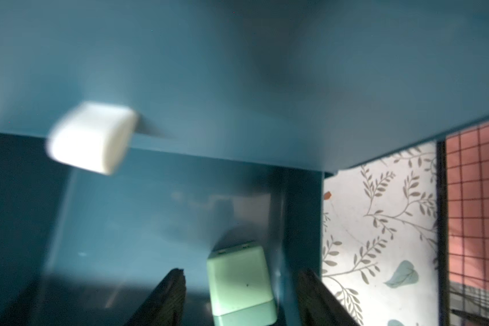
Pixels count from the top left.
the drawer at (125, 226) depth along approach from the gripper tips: 0.053 m.
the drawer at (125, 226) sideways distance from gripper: 0.094 m to the left.
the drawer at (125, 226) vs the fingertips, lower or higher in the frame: Higher.
